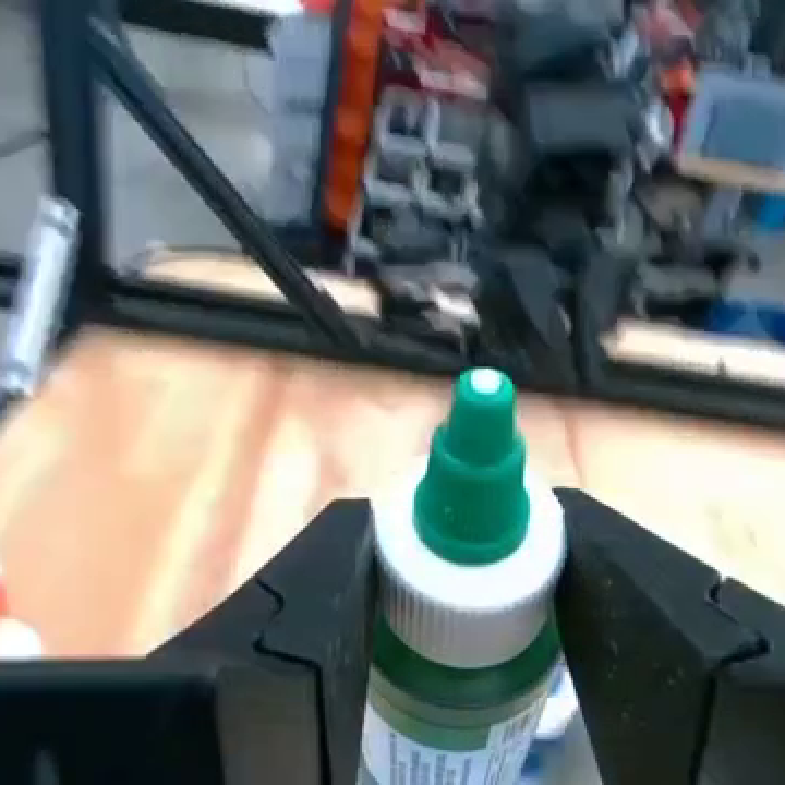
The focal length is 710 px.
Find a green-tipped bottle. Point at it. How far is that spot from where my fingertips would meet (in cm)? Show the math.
Where the fingertips would meet: pixel (462, 517), depth: about 10.9 cm
Green-tipped bottle: pixel (469, 524), depth: about 8.6 cm
Ahead = object depth - fingertip depth = 8.6 - 10.9 = -2.3 cm
Right of the fingertips: about -0.1 cm
Down from the fingertips: about -0.3 cm
Total distance = sqrt(ahead^2 + right^2 + down^2) = sqrt((-2.3)^2 + (-0.1)^2 + (-0.3)^2) = 2.3 cm
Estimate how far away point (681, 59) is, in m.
1.930
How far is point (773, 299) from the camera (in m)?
3.131
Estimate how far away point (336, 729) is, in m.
0.074
